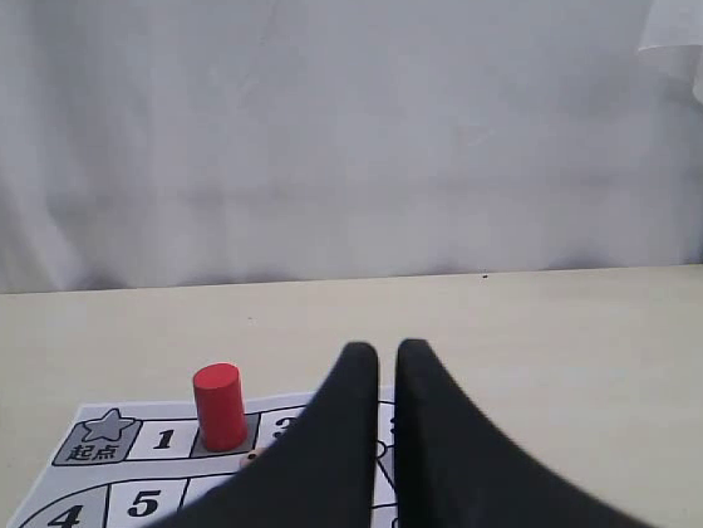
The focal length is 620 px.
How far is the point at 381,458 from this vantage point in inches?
17.77

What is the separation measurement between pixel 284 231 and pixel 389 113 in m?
0.183

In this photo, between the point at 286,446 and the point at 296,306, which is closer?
the point at 286,446

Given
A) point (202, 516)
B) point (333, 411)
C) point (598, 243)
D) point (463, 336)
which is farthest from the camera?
point (598, 243)

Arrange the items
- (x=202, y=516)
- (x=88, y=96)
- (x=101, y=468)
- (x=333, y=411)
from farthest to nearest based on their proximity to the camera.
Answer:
(x=88, y=96) → (x=101, y=468) → (x=333, y=411) → (x=202, y=516)

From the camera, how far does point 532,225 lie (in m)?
0.722

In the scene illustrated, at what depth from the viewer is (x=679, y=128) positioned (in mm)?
675

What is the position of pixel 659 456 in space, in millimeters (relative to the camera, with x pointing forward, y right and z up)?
(441, 218, -136)

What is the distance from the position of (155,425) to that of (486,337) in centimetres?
31.0

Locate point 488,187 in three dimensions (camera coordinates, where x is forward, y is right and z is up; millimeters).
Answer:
(701, 157, 87)

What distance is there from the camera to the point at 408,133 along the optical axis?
0.674 metres

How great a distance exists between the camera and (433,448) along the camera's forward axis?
7.8 centimetres

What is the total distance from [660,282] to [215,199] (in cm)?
51.7

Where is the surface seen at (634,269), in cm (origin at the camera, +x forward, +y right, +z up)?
(73.8, 33.9, -0.7)

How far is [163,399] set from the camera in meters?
0.535

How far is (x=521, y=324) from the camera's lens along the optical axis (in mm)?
626

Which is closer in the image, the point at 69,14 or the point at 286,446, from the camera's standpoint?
the point at 286,446

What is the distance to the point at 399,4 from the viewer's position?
617mm

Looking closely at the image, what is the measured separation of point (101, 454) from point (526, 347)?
0.373 meters

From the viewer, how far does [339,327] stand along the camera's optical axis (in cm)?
63.6

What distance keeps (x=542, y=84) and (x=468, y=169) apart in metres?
0.117

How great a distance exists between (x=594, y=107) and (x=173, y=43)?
449 mm

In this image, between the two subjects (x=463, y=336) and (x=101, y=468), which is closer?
(x=101, y=468)
